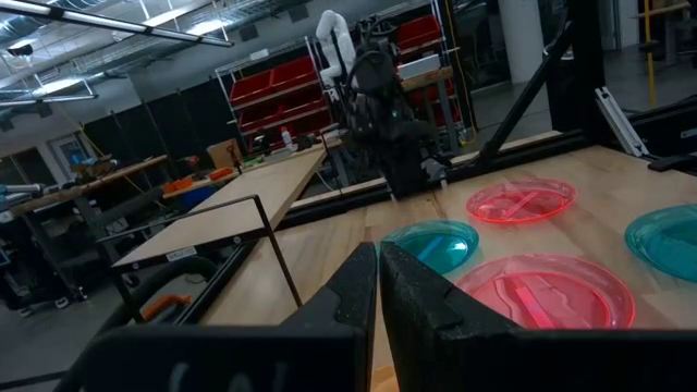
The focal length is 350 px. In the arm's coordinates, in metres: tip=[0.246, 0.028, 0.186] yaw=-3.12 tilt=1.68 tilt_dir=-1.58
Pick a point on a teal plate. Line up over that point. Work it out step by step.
Teal plate: at (441, 241)
Going straight down, the gripper lands: below the image
Offset right in the image ~ 0.073 m
Offset up in the image ~ 0.386 m
Image right, in the arm's axes = (cos(yaw), sin(yaw)) = (cos(-3.12), sin(-3.12)) = (-1.000, -0.022)
Image up, in the arm's axes = (-sin(yaw), cos(yaw)) = (0.022, -1.000)
Move = offset right * image right + offset up * image up = 0.073 * (-1.000, -0.022) + 0.386 * (0.022, -1.000) = (-0.065, -0.388) m
Goal = tip + move = (0.246, 0.028) + (-0.065, -0.388) = (0.181, -0.360) m
Length of the move = sqrt((-0.065)**2 + (-0.388)**2) = 0.393 m
Lined up before the move (within 0.02 m)? 0.393 >= 0.02, so no
